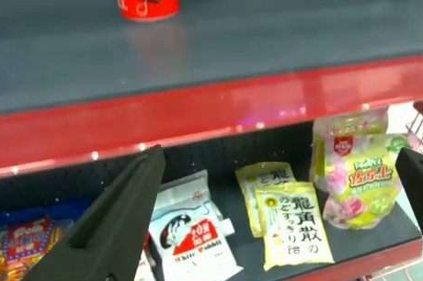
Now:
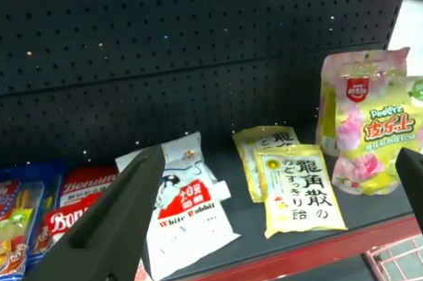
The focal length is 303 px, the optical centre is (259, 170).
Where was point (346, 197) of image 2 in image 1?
[335, 232]
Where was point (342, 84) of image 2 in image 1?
[330, 141]
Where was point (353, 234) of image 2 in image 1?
[340, 266]
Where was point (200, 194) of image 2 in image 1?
[208, 232]
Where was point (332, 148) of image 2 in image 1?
[323, 186]
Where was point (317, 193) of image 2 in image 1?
[309, 229]
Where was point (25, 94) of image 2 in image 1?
hidden
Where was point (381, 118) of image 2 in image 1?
[363, 169]
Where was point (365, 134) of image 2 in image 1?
[350, 182]
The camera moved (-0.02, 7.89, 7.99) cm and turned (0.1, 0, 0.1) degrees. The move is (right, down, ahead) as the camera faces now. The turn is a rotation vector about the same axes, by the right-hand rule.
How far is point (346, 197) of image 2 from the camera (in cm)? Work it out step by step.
Same point in image 1: (335, 232)
Lens distortion: small
Without the rotation = (335, 232) rotated by (-0.1, 0, -0.1) degrees = (335, 232)
Parallax in y = 232 - 197 = 35 px
Pixels from centre = 232 - 170 = 62 px
Depth = (focal length * move down - pixels from centre * move ahead) / parallax = (303 * 7.89 - 62 * 7.99) / 35 = (2390.67 - 495.38) / 35 = 1895.29 / 35 = 54.2 cm
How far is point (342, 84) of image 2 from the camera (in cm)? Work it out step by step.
Same point in image 1: (330, 141)
Lens distortion: small
Without the rotation = (330, 141) rotated by (-0.1, 0, -0.1) degrees = (330, 141)
Parallax in y = 141 - 84 = 57 px
Pixels from centre = 141 - 170 = -29 px
Depth = (focal length * move down - pixels from centre * move ahead) / parallax = (303 * 7.89 - (-29) * 7.99) / 57 = (2390.67 - (-231.71)) / 57 = 2622.38 / 57 = 46.0 cm
